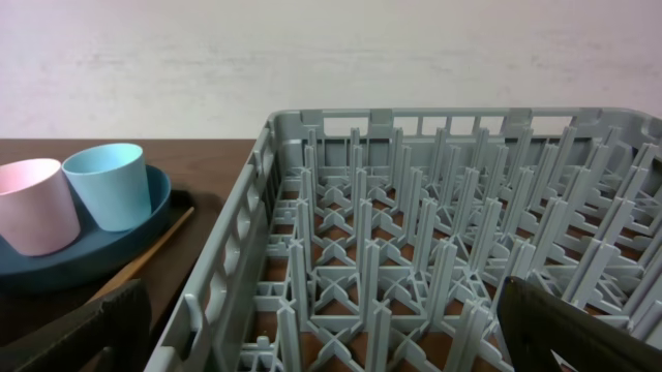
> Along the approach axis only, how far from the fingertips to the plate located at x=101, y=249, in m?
Around 0.178 meters forward.
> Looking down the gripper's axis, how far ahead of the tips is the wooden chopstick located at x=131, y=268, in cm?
Approx. 19.3 centimeters.
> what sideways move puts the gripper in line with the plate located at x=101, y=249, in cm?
Close to 20.7 centimeters to the left.
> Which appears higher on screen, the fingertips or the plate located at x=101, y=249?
In the photo, the plate located at x=101, y=249 appears higher than the fingertips.
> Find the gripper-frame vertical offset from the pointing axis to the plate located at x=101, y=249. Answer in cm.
The up/down offset of the plate located at x=101, y=249 from the tool axis, in the tool frame, is 10.9 centimeters down.
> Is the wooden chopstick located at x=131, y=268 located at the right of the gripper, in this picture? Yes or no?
no
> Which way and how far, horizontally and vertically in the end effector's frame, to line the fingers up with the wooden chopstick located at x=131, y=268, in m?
The gripper should go 0.196 meters to the left and 0.142 meters down.
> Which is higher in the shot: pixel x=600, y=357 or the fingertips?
In the shot, the fingertips appear higher than pixel x=600, y=357.
